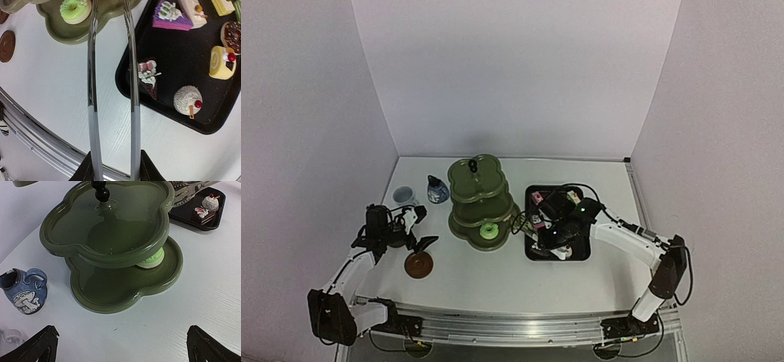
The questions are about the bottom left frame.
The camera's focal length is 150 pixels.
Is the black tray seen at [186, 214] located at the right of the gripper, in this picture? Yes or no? yes
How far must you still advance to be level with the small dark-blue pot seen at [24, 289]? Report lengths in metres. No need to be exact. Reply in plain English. Along where the gripper points, the separation between its tips and the small dark-blue pot seen at [24, 289] is 0.14 m.
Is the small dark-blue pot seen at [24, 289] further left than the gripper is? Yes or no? yes
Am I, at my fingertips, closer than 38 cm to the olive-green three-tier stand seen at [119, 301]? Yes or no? yes
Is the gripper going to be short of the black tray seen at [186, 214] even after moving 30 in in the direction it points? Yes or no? no
